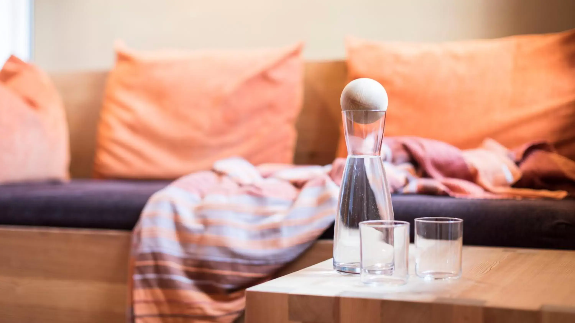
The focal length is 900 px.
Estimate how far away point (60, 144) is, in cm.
258.6
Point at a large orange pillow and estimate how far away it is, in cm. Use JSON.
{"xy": [198, 109], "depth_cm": 260.1}
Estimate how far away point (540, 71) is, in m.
2.319
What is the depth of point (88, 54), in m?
3.307
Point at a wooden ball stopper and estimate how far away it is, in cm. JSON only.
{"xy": [364, 100], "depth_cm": 130.9}
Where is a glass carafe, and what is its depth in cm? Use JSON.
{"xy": [360, 186], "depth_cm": 133.9}
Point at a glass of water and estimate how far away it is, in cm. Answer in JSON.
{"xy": [384, 252], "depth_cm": 123.1}
